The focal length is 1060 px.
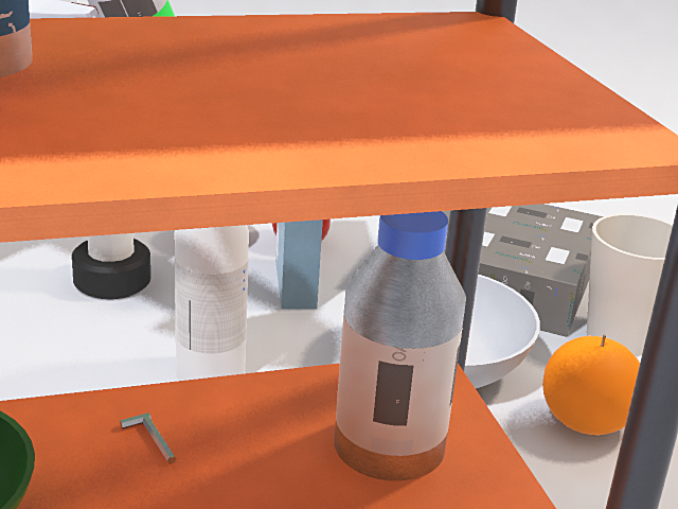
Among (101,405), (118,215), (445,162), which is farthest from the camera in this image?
(101,405)

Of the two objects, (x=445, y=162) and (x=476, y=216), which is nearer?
(x=445, y=162)

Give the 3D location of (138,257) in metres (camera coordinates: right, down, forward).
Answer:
(-0.194, 0.003, 1.024)

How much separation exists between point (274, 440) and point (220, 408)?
0.037m

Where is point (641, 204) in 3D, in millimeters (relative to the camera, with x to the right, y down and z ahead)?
(371, -62, 1297)

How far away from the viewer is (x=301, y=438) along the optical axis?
0.521 meters

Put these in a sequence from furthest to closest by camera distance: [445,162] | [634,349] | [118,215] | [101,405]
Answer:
[634,349]
[101,405]
[445,162]
[118,215]

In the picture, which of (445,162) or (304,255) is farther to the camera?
(304,255)

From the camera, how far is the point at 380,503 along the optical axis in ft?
1.583

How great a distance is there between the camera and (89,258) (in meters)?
1.016

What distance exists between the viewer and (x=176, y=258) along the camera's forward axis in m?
0.854

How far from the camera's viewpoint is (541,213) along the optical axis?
1.117 metres

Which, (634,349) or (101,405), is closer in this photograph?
(101,405)

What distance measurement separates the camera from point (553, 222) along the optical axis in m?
1.101

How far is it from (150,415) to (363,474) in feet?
0.369

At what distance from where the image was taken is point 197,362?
88.2cm

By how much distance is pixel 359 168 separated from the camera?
1.082 feet

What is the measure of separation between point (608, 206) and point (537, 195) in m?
0.983

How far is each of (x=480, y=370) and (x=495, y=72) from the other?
0.474 meters

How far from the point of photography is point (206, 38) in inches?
17.28

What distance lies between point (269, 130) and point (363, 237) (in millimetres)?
820

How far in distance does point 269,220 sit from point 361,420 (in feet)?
0.639

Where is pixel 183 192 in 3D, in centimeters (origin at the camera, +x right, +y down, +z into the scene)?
(-4.5, -1.8, 30.6)
